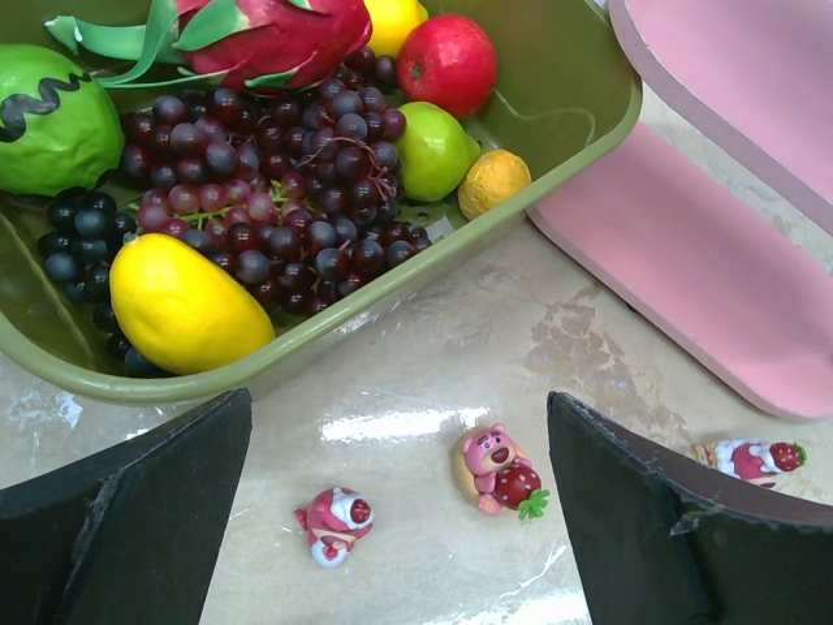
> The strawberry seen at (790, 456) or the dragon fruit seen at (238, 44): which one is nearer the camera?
the dragon fruit
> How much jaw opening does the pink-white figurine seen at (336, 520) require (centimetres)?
~3.6 cm
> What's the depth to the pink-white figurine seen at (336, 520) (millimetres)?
~293 mm
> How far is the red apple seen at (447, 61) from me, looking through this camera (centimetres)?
~37.7 cm
